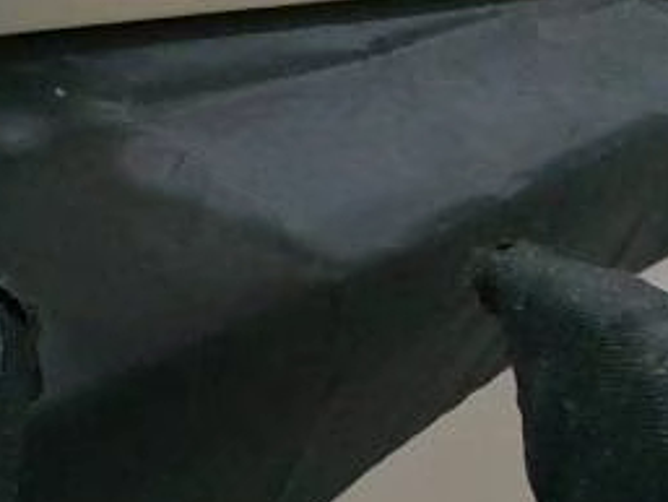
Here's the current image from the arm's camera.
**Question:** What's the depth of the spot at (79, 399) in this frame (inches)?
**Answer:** 7.7in

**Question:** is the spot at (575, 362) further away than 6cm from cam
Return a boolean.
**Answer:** true

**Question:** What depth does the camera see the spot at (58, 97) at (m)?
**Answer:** 0.266m

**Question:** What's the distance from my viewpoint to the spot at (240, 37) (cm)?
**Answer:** 33.9cm

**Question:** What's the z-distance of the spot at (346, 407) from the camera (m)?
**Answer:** 0.300m

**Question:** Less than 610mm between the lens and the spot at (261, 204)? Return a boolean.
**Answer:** true

